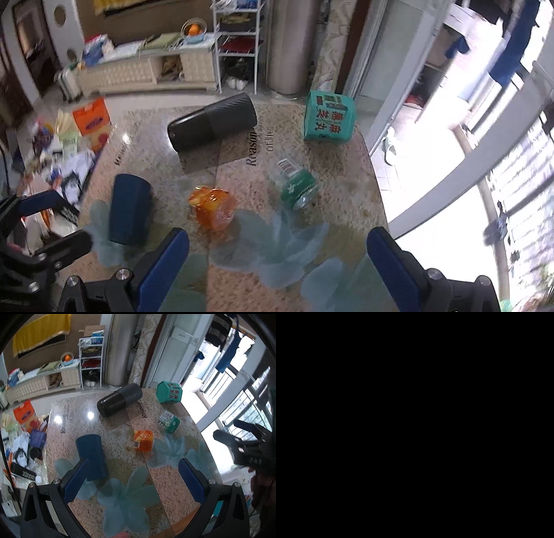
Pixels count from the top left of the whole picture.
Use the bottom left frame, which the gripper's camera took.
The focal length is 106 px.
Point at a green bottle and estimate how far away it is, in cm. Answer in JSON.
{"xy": [170, 421], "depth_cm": 36.7}
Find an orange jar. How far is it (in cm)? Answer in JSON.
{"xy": [144, 440], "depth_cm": 29.8}
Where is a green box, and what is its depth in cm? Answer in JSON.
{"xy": [169, 392], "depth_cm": 42.2}
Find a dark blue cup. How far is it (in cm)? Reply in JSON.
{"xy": [91, 453], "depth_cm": 24.0}
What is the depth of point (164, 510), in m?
0.246
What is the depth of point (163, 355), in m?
1.258
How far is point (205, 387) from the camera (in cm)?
212.0
